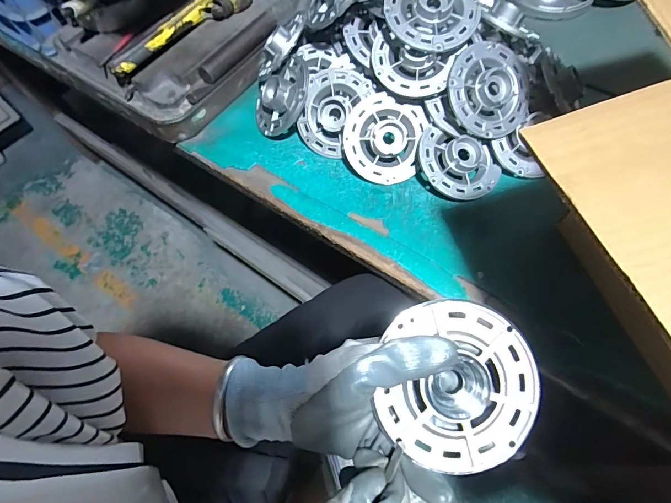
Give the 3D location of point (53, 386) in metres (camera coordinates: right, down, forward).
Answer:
(-0.167, 0.080, 0.232)

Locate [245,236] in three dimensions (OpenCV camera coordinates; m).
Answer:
(-0.241, -0.040, 1.053)

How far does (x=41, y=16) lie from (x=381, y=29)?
586mm

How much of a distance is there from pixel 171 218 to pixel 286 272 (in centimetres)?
57.8

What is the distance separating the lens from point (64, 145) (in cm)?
155.0

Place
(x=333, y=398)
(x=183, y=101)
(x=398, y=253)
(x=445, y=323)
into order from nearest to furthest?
(x=333, y=398) → (x=445, y=323) → (x=398, y=253) → (x=183, y=101)

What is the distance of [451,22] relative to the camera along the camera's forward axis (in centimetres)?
46.8

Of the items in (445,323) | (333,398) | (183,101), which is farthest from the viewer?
(183,101)

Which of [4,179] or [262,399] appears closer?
[262,399]

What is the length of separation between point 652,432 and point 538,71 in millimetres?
441

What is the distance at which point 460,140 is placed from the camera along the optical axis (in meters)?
0.486

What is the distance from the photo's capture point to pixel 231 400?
0.856 ft

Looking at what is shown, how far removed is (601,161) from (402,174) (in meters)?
0.276

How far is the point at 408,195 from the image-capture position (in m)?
0.505

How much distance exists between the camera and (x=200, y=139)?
574mm

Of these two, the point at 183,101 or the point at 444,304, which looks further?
the point at 183,101

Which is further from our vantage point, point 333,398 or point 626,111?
point 626,111

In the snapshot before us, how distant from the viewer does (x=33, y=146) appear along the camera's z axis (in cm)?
154.4

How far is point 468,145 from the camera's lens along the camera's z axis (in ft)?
1.603

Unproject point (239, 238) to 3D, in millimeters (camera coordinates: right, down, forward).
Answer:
(-257, -34, 1053)

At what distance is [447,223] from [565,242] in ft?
0.431

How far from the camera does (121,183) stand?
146.3 cm

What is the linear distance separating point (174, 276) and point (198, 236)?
0.153m
